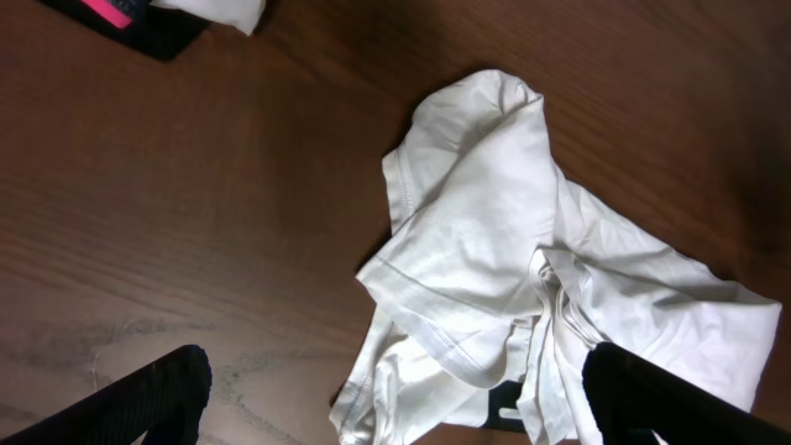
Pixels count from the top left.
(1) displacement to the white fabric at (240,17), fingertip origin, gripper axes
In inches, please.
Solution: left: 4 in, then up: 3 in, then forward: 8 in
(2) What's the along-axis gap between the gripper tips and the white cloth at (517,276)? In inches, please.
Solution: 8 in
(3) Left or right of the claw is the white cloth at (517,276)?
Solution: right
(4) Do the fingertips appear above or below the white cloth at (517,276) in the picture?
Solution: below
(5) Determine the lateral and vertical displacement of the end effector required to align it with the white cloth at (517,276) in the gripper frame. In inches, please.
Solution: right: 4 in, then down: 4 in
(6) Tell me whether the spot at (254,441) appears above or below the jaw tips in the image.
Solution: below
